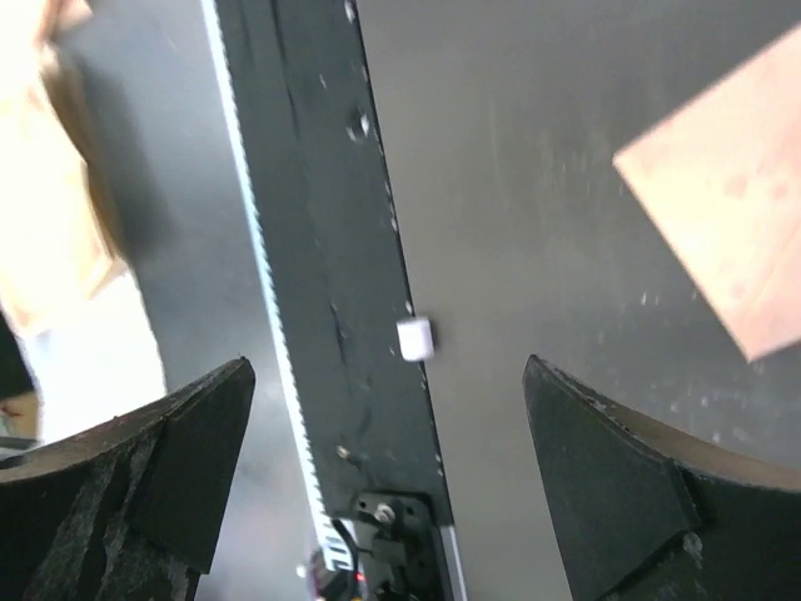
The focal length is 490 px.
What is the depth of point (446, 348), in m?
0.308
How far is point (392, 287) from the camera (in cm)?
31.9
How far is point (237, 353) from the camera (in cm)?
41.1
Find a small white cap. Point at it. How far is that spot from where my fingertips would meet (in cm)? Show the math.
Where the fingertips would meet: at (388, 371), depth ~ 14.9 cm
Small white cap: at (416, 337), depth ~ 30.3 cm
Ahead = object depth - fingertip depth = 30.3 - 14.9 = 15.4 cm
Right of the fingertips ~ 1.3 cm
Down from the fingertips ~ 0.0 cm
Distance = sqrt(ahead**2 + right**2 + down**2) = sqrt(15.4**2 + 1.3**2 + 0.0**2) = 15.5 cm
